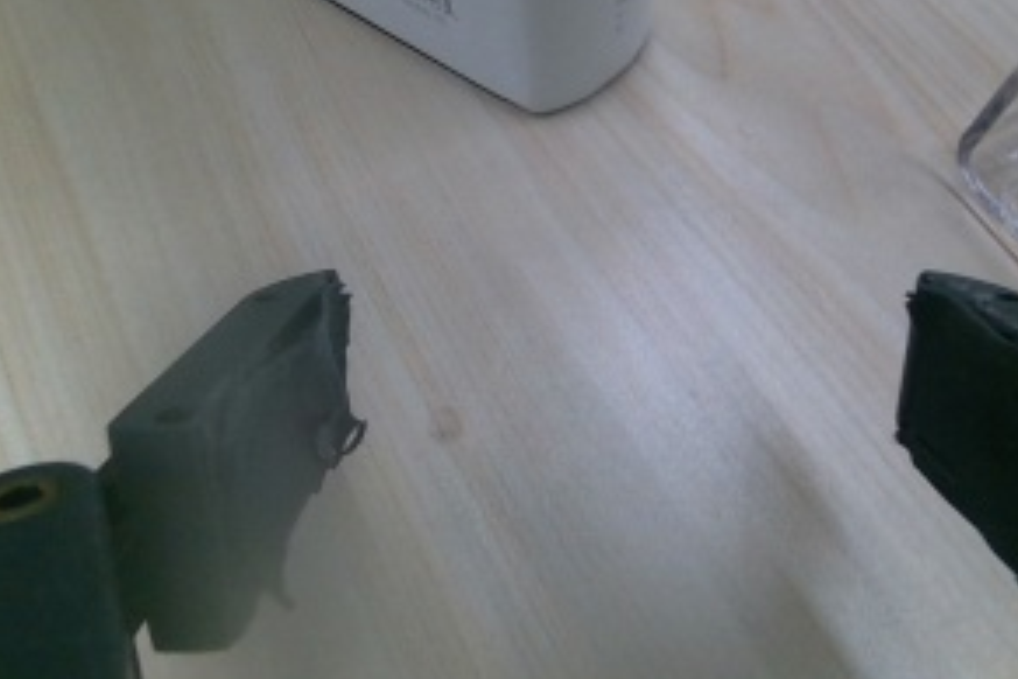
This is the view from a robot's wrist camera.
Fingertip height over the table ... 1.1 inches.
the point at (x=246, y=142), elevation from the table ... 0.0 inches.
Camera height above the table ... 5.2 inches.
